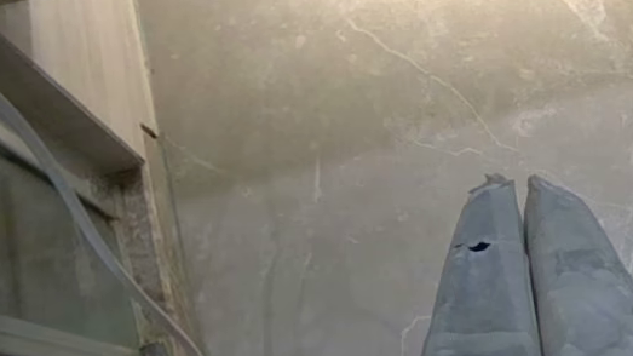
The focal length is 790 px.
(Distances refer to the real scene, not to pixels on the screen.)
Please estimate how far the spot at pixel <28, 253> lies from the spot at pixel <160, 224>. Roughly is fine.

0.17 meters

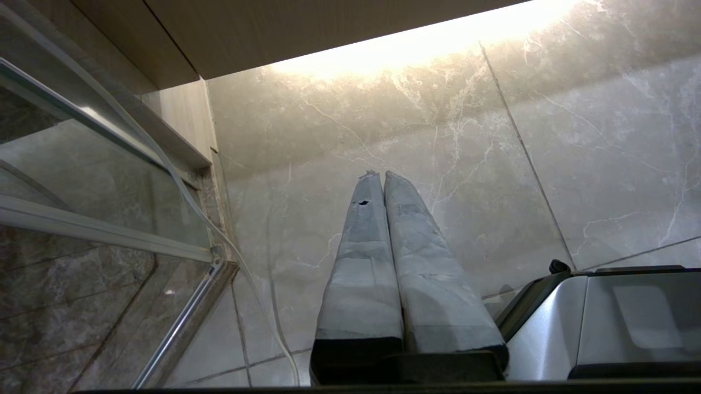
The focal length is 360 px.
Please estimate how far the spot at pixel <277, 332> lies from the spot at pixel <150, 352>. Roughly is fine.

0.20 meters

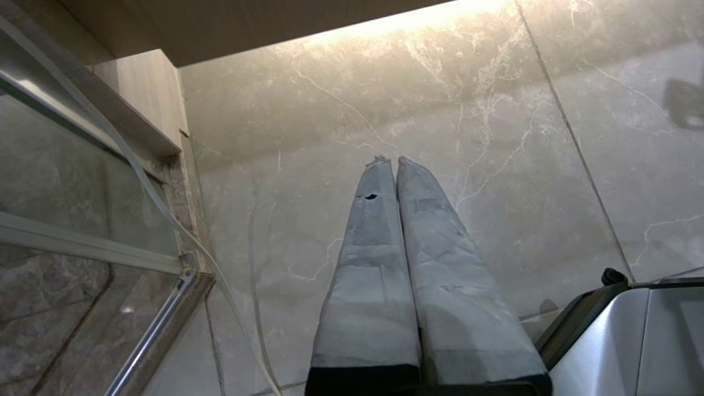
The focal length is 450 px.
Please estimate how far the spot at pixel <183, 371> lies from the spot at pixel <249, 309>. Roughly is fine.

0.12 meters

